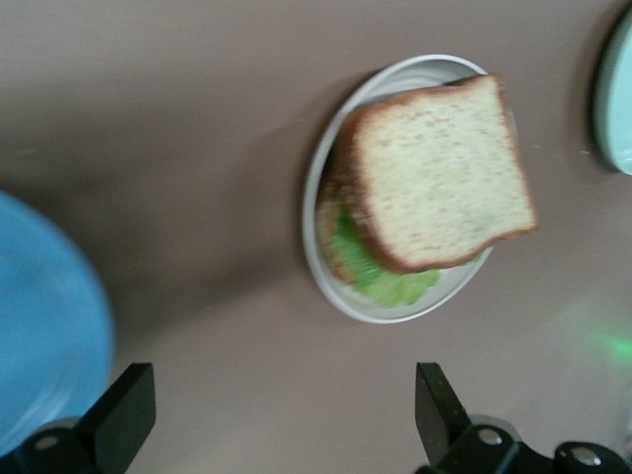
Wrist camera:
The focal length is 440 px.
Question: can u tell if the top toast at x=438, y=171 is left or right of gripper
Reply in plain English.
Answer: Aligning the TCP with the top toast at x=438, y=171 requires a shift to the right.

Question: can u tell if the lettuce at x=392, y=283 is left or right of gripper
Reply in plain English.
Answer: Aligning the TCP with the lettuce at x=392, y=283 requires a shift to the right.

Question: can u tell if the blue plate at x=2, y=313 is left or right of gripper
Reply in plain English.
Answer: Aligning the TCP with the blue plate at x=2, y=313 requires a shift to the left.

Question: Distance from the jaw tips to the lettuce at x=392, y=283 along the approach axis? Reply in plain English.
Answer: Along the gripper's pointing direction, the lettuce at x=392, y=283 lies ahead of the fingertips by 15.4cm.

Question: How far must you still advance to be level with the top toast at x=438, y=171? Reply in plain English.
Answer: The approach depth from the fingertips to the top toast at x=438, y=171 is about 11.1cm.

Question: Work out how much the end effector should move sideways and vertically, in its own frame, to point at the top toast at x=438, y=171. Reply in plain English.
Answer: To line the gripper up with the top toast at x=438, y=171 in its own frame, it should move 8.5cm right and 7.3cm up.

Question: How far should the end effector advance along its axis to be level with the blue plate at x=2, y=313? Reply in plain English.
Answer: Moving straight along its axis, the tool tip reaches the level of the blue plate at x=2, y=313 after 5.7cm.

